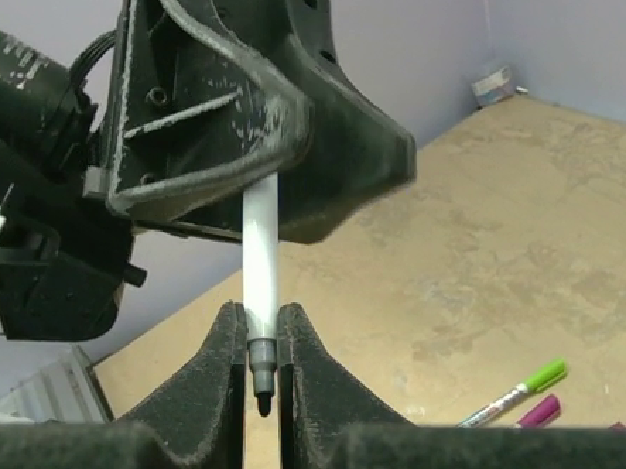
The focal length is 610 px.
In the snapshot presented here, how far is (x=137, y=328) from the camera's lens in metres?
0.78

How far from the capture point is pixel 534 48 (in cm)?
86.8

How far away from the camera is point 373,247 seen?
0.75 meters

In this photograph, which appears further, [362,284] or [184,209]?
[362,284]

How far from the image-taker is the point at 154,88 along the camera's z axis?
0.20m

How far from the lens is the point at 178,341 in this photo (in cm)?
73.5

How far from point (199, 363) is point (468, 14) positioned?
2.920 feet

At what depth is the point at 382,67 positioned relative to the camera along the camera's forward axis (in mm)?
844

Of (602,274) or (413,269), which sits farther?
(413,269)

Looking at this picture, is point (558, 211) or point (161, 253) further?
point (161, 253)

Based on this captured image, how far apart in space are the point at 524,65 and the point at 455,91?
0.10 metres

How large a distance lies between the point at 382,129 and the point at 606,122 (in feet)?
2.45

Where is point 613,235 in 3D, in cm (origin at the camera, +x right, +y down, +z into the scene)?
(31.1, 0.1, 65.5)

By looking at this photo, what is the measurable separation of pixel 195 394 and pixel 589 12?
0.82m

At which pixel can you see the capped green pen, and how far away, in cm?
[516, 392], 53.8 cm

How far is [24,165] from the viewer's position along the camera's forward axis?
0.28 m

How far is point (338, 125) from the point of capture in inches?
6.69

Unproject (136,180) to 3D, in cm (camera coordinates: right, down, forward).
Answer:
(-5.5, -1.7, 18.6)
